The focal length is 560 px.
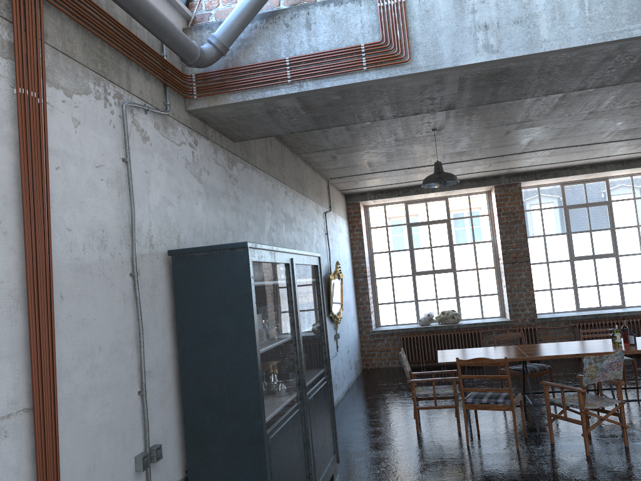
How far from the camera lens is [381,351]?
40.1 ft

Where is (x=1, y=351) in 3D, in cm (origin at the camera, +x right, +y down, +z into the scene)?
(-132, 46, 229)

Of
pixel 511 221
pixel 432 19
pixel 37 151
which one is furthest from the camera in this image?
pixel 511 221

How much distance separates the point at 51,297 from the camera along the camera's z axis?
2.56 meters

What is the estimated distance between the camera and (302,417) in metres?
4.59

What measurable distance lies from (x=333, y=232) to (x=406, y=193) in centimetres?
258

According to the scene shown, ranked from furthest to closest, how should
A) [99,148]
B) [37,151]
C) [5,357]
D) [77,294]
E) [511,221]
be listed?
1. [511,221]
2. [99,148]
3. [77,294]
4. [37,151]
5. [5,357]

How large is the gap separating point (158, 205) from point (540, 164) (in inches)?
358

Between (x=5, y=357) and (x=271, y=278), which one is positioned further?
(x=271, y=278)

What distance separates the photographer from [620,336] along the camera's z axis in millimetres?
6743

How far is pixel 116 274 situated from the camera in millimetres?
3173

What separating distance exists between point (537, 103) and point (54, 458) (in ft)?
20.6

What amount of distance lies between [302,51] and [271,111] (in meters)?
0.59

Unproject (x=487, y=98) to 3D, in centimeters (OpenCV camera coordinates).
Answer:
(144, -122, 477)

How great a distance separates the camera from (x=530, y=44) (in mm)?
3865

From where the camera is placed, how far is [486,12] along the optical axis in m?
3.94

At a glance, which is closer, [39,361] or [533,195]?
[39,361]

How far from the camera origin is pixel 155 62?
12.6ft

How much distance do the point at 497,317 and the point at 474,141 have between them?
5412 mm

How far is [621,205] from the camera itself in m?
12.1

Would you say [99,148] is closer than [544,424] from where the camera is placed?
Yes

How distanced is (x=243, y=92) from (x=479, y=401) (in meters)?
4.26

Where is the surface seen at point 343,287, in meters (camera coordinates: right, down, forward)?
(0.45, 0.91, 10.87)
